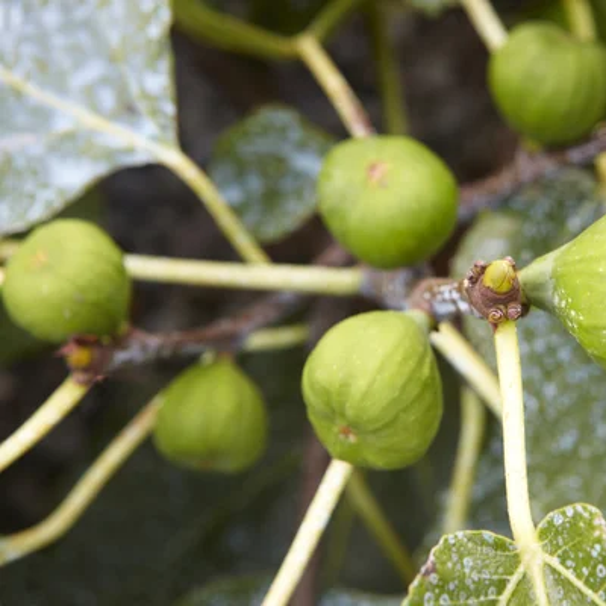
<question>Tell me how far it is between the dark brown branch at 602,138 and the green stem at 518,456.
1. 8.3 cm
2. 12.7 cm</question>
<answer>2. 12.7 cm</answer>
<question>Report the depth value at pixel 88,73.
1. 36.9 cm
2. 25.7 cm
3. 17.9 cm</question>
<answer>1. 36.9 cm</answer>
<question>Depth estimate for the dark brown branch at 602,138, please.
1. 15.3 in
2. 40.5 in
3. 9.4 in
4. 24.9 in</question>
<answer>1. 15.3 in</answer>
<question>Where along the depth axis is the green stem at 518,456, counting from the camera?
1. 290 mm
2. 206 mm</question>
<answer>1. 290 mm</answer>
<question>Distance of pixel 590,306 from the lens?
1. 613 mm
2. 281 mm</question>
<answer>2. 281 mm</answer>
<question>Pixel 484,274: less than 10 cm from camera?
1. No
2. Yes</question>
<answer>1. No</answer>
